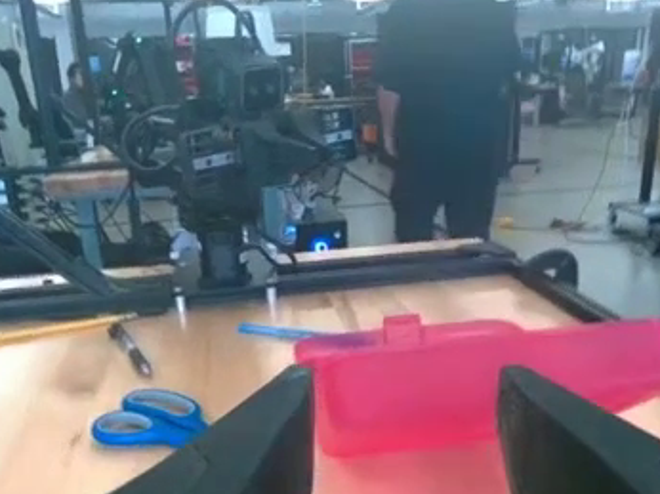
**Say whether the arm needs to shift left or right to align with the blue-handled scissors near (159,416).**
left

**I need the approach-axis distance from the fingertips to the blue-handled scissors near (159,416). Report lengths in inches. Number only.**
11.9

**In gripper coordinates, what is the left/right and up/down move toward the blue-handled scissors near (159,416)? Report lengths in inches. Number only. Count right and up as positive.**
[-6.2, -7.5]

